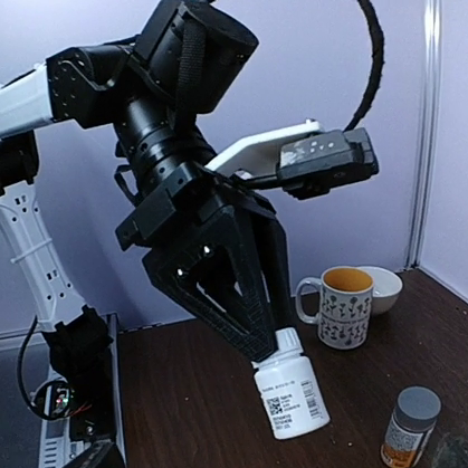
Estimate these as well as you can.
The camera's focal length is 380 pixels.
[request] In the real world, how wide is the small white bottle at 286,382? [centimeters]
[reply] 3.0
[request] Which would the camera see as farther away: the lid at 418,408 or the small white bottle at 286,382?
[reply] lid
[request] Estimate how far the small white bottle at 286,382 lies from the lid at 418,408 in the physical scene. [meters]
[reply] 0.262
